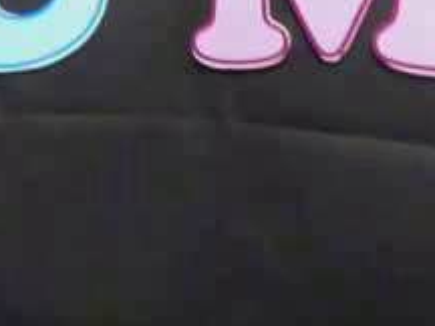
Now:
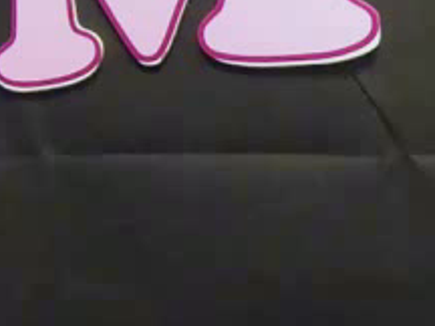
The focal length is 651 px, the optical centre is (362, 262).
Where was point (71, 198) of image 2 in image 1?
[249, 166]
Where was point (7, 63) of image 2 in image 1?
[204, 42]
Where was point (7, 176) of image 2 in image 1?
[193, 141]
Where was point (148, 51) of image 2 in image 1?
[328, 49]
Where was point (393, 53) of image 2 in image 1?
out of view
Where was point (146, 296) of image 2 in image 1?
[301, 253]
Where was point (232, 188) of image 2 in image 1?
[388, 173]
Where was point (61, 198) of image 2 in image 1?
[240, 165]
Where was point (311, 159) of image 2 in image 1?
out of view
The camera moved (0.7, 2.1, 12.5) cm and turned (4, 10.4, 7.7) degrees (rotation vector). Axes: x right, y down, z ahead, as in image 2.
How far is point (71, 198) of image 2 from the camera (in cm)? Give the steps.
Match in image 1: (249, 166)
Lens distortion: too large to triangulate
Depth: about 58.1 cm
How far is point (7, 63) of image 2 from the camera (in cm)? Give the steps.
Match in image 1: (204, 42)
Lens distortion: too large to triangulate
Depth: about 53.1 cm
